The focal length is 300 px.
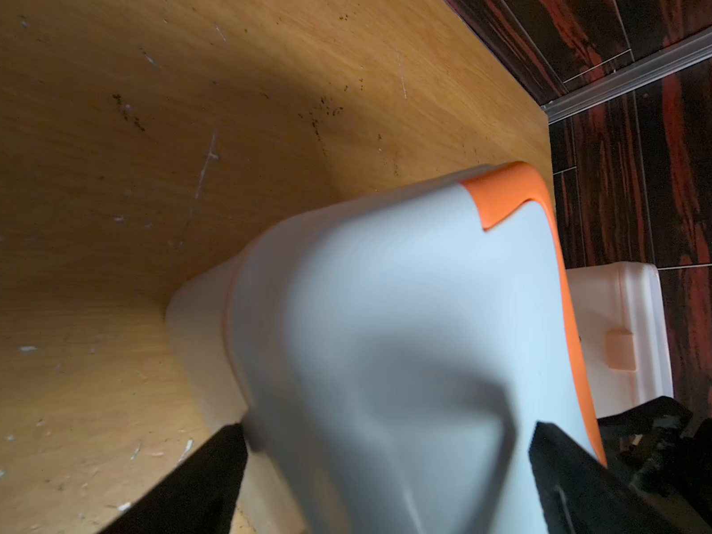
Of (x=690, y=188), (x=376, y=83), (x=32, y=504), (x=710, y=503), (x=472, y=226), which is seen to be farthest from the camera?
(x=690, y=188)

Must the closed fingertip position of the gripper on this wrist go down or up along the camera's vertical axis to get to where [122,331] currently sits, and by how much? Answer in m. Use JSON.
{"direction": "up", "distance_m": 0.021}

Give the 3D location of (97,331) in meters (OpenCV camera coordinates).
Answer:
(-0.124, 0.029, 0.156)

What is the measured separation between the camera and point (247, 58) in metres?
0.218

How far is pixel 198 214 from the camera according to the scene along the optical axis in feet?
0.619

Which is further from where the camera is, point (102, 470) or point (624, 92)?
point (624, 92)

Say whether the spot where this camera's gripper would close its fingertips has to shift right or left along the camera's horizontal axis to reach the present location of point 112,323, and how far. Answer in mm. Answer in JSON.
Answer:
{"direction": "left", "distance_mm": 129}

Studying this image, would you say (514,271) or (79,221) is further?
(79,221)

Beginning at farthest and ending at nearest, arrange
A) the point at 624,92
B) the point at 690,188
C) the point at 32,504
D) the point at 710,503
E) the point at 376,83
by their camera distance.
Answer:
the point at 624,92 → the point at 690,188 → the point at 376,83 → the point at 710,503 → the point at 32,504

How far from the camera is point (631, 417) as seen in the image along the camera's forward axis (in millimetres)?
191

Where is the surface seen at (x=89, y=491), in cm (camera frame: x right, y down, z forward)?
(-12.2, 9.7, 14.8)

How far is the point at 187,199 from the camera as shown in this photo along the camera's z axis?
0.609ft

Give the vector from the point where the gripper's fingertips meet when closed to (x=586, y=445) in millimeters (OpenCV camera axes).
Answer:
(96, 25, 32)

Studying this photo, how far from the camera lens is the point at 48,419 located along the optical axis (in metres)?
0.143

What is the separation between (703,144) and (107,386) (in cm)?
82.5

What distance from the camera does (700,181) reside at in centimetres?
46.5

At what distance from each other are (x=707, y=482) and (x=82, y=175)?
1.312 ft

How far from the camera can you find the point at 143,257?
170mm

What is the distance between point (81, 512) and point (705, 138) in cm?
85.4

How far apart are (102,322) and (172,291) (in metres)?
0.031

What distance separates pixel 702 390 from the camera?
17.59 inches

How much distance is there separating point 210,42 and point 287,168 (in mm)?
84

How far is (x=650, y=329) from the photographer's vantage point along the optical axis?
1.122 feet

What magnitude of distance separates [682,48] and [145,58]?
79.0cm

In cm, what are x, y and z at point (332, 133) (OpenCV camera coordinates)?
(-1.9, -10.6, 25.8)

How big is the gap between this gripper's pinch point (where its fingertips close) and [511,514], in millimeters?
46

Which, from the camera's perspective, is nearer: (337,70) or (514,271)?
(514,271)
